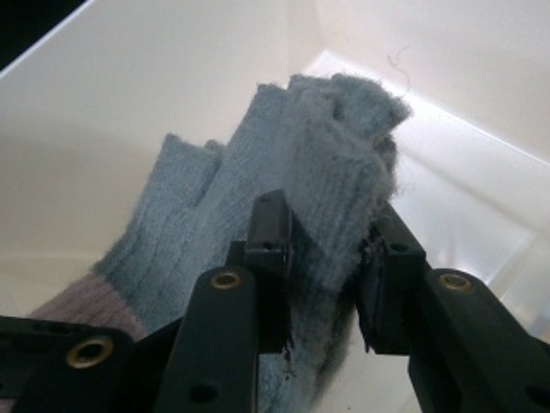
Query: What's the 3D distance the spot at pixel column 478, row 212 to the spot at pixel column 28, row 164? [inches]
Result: 9.9 in
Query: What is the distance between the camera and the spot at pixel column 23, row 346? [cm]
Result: 9.5 cm
